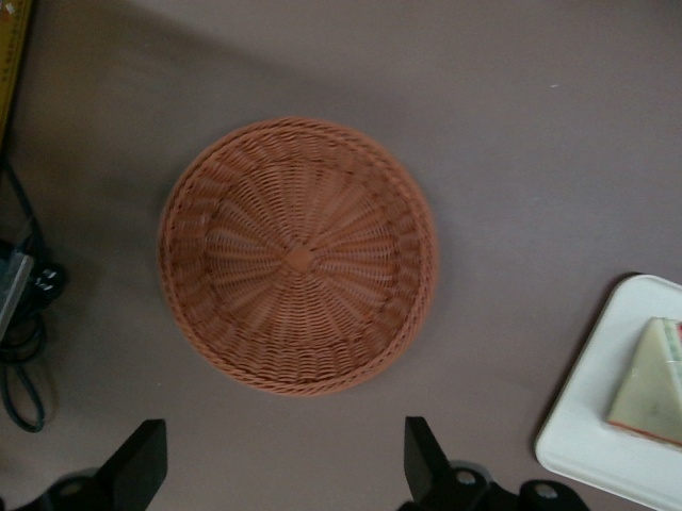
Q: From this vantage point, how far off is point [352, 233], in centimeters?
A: around 45.7 cm
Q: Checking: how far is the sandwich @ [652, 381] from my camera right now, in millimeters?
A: around 471 mm
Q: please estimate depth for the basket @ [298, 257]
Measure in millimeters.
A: around 466 mm
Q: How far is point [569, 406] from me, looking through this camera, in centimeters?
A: around 49.7 cm
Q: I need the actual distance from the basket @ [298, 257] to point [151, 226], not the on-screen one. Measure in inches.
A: around 7.0 in
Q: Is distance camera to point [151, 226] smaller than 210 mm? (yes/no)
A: no
